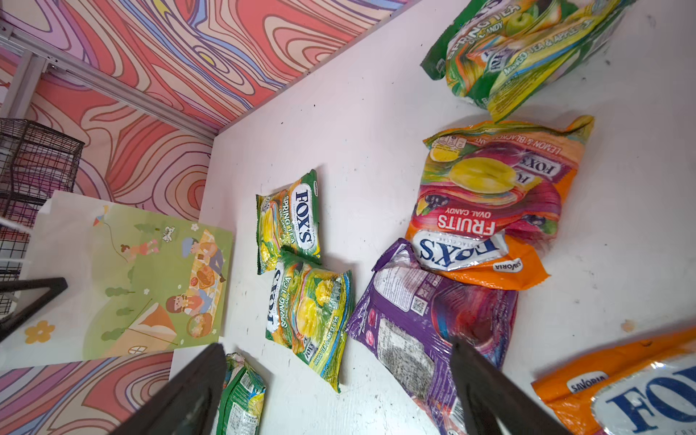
**Are my jaws positioned on the left of the purple packet at pixel (417,309)? Write 1 for yes and 0 for no.**
1

**From the camera's view, does the purple packet at pixel (417,309) sit to the right or to the left of the orange snack packet at pixel (595,402)?**
Left

**Destination is the green packet at pixel (286,210). Moving the purple packet at pixel (417,309) there: closer to the camera or farther from the camera?**
Farther

**Relative to where the orange snack packet at pixel (595,402) is, is the green packet at pixel (286,210) farther from the lens or closer to it?**
Farther

**In comparison with the purple packet at pixel (417,309), is the green packet at pixel (286,210) positioned left or right in the photo?**
Left

**Which way, up or down in the image, would the purple packet at pixel (417,309) have to slide to end up at the orange snack packet at pixel (595,402)?**
Down

